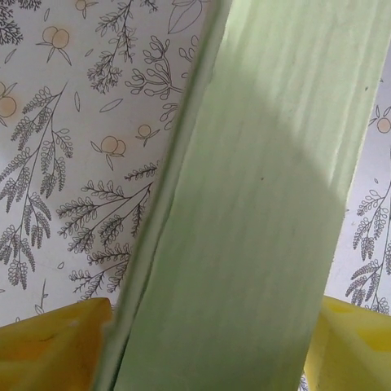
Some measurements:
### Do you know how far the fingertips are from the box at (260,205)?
1.8 inches

